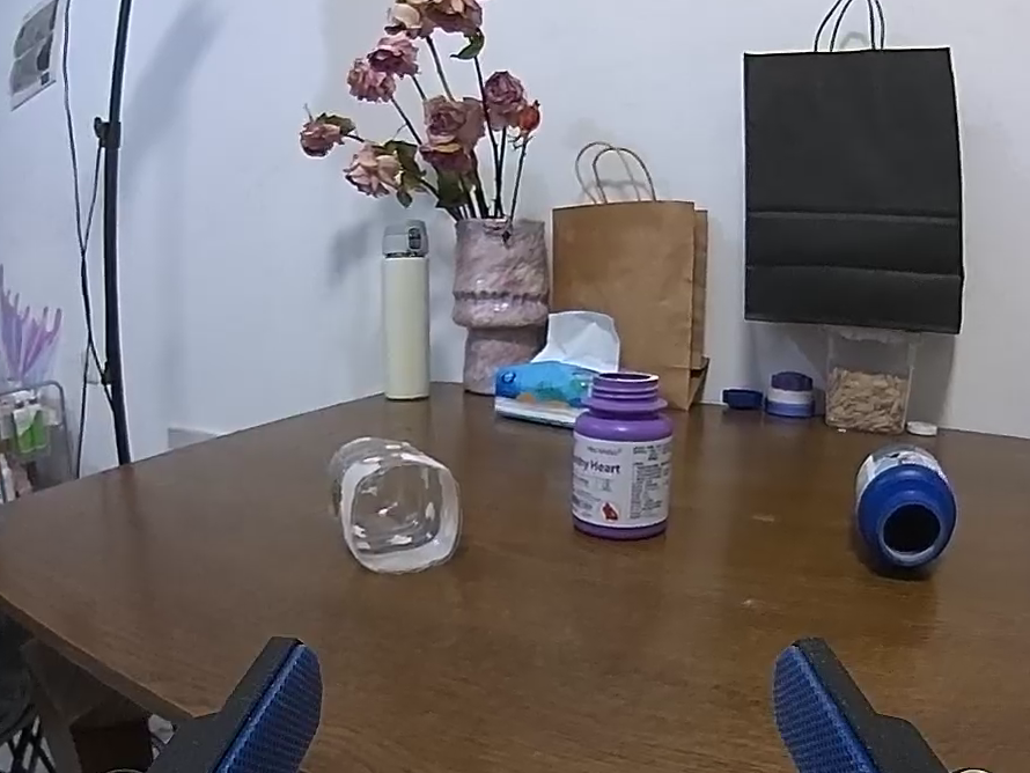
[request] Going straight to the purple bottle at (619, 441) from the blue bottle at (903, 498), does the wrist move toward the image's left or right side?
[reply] left
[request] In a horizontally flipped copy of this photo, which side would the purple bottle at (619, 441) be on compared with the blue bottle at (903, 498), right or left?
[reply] right
